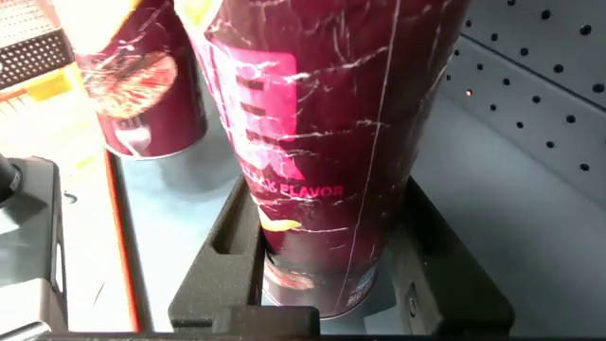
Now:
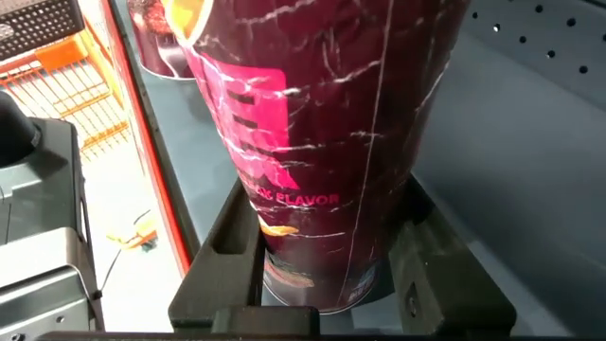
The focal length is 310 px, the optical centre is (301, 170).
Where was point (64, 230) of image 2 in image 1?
[39, 282]
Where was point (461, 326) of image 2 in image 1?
on the gripper
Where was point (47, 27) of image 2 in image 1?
[37, 61]
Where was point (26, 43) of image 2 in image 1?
[15, 76]
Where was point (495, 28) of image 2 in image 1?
[466, 94]
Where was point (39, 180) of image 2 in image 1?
[16, 226]
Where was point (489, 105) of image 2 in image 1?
[458, 176]
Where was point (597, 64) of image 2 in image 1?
[559, 142]
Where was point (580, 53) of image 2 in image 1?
[544, 129]
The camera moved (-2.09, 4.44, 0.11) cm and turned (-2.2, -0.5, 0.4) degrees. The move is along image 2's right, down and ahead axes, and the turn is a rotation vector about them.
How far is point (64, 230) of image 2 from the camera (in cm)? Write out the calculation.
Same point in image 1: (39, 282)
Lens distortion: small
With the camera's turn undone = (39, 282) rotated by (2.2, 0.5, -0.4) degrees = (48, 270)
Disparity in y = 270 - 230 = 40 px
Pixels from centre = 270 - 170 = 100 px
Depth = (focal length × move down - pixels from centre × move ahead) / disparity = (310 × 4.44 - 100 × 0.11) / 40 = (1376.4 - 11) / 40 = 1365.4 / 40 = 34.1 cm
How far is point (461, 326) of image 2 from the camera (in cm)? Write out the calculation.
Same point in image 1: it moves with the camera, so can't triangulate
Depth ≈ 6.8 cm
